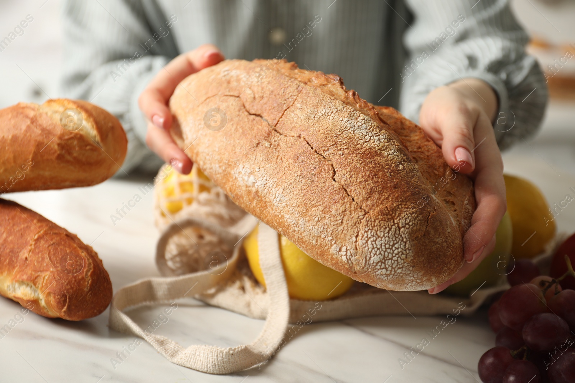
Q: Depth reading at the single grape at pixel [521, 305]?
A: ~15.8 in.
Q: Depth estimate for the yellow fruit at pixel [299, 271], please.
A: ~17.6 in.
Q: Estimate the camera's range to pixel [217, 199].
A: ~21.1 in.
